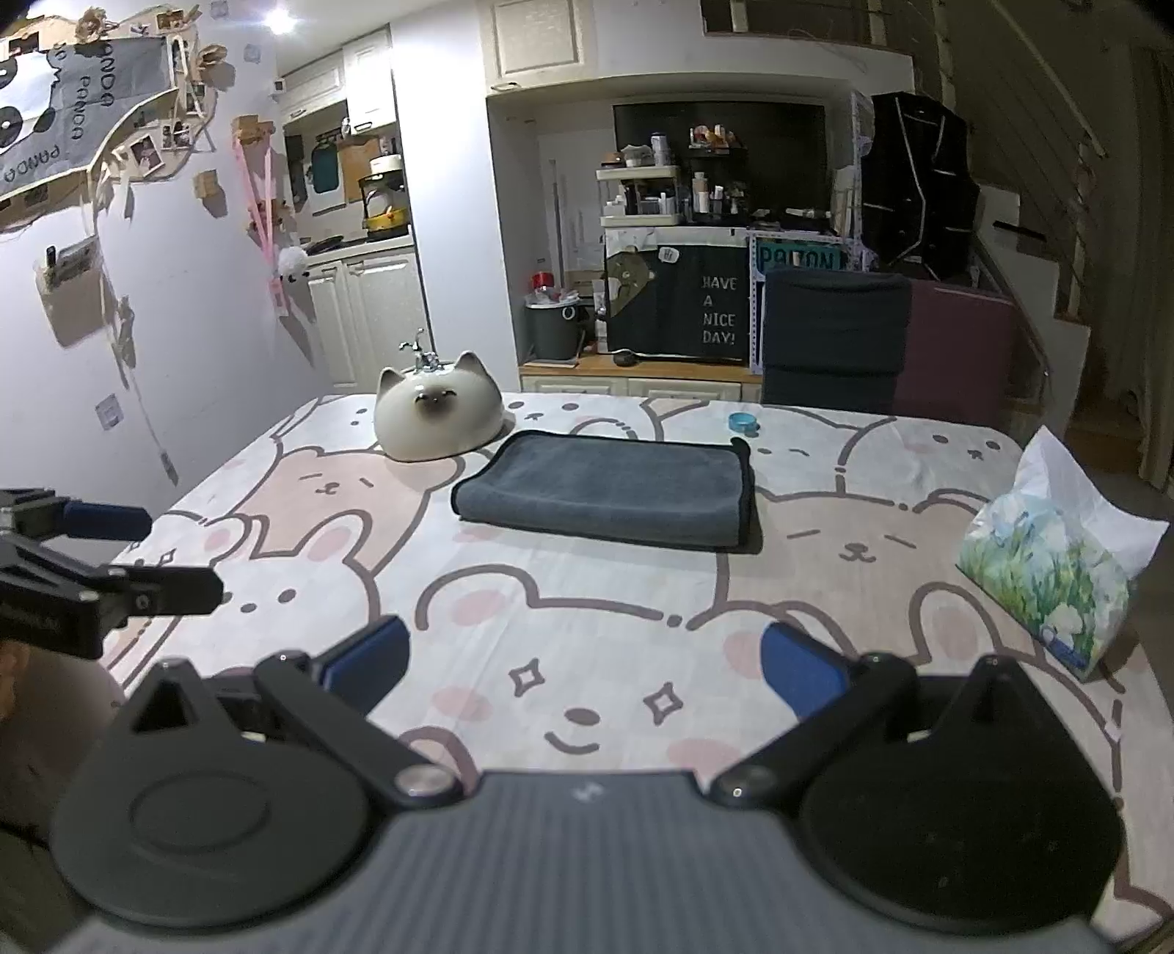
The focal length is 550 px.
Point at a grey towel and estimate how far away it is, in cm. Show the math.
Pixel: (609, 488)
Edges: (457, 483), (751, 494)
Size in the image = √((751 − 457)² + (494 − 483)²) = 294 px
Actual size ≈ 30.6 cm
Depth = focal length × actual size / size in the image = 550 × 30.6 / 294 = 57.2 cm
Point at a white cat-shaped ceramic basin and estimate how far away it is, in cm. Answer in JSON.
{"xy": [430, 412], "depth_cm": 65.7}
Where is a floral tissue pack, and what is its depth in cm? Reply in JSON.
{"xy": [1049, 548], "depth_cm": 32.6}
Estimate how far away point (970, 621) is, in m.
0.376
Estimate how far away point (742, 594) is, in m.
0.444
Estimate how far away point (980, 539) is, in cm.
39.3
